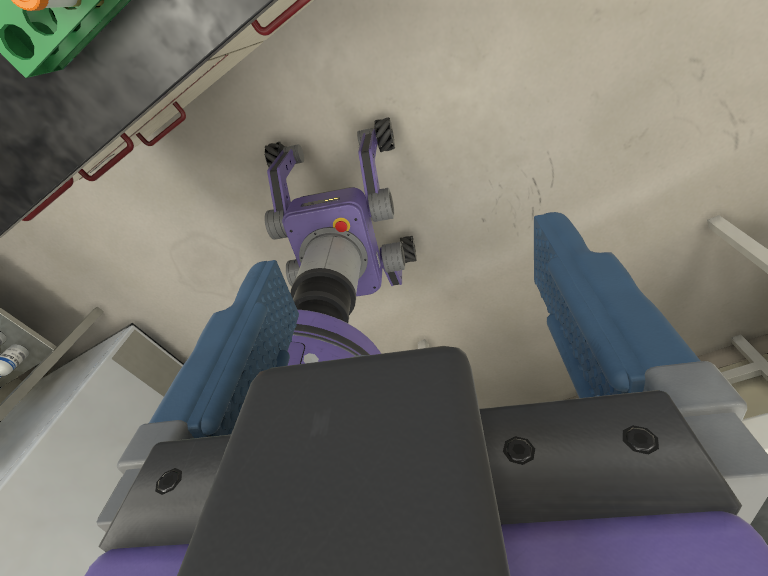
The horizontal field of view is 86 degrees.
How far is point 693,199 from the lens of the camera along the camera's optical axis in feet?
4.779

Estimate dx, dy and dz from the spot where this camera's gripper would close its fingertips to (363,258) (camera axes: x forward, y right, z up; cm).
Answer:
(101.9, -6.7, 7.7)

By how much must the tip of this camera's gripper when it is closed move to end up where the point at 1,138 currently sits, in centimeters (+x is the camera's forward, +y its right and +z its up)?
(39.6, -52.4, 19.5)

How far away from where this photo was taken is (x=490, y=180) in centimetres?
144.5

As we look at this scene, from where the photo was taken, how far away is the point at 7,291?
1827 millimetres

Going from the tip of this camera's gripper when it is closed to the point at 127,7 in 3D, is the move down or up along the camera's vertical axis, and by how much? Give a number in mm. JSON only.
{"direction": "up", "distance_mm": 308}

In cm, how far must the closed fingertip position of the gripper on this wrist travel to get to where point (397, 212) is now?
140.0

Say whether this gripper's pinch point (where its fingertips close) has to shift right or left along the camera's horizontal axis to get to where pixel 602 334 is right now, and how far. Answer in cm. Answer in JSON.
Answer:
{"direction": "right", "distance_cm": 4.1}

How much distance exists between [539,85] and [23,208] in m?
1.309

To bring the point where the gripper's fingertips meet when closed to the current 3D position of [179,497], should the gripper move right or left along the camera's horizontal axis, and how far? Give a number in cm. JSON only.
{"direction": "left", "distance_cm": 4.3}

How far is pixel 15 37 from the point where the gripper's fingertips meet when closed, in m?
0.586

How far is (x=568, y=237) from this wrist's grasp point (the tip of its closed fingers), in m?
0.058

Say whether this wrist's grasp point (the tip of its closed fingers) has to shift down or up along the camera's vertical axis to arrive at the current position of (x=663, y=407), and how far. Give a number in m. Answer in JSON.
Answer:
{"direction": "down", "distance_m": 0.026}

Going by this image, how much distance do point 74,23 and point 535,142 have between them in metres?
1.268

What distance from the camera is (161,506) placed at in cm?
7.0

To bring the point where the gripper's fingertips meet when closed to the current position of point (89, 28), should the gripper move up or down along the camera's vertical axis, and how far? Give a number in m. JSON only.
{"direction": "up", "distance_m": 0.280}

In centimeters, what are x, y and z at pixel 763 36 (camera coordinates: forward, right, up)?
(116.8, 108.0, 71.6)

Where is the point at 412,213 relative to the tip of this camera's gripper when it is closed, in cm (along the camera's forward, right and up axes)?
(137.2, 9.8, 27.0)

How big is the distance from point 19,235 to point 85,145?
1.529 metres

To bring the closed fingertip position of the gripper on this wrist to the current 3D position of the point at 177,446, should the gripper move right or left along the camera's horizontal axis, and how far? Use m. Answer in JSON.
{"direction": "left", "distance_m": 0.048}
